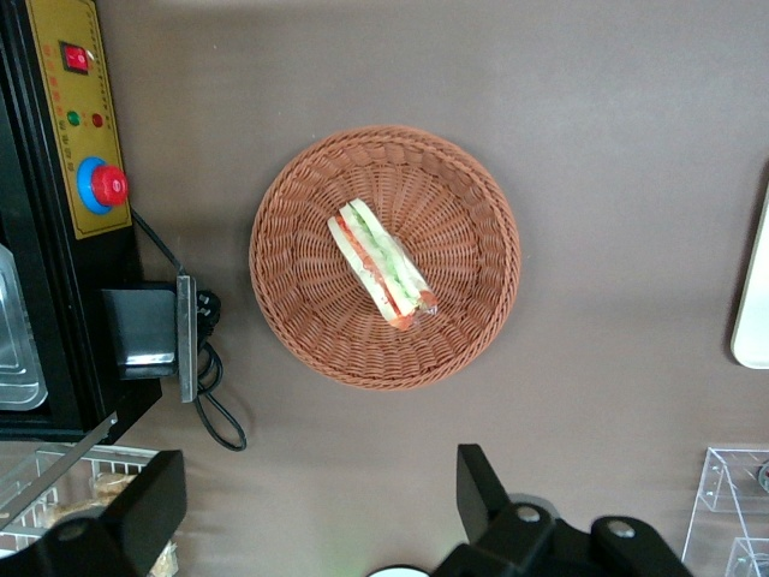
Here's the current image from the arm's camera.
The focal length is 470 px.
(1) Standing equally far from each, which of the basket at (428, 191) or the sandwich would call for the shorter focal length to fill the shot?
a: the basket
b: the sandwich
Solution: a
(2) Is the statement that the sandwich outsizes the basket at (428, 191) in real life untrue?
a: yes
b: no
Solution: a
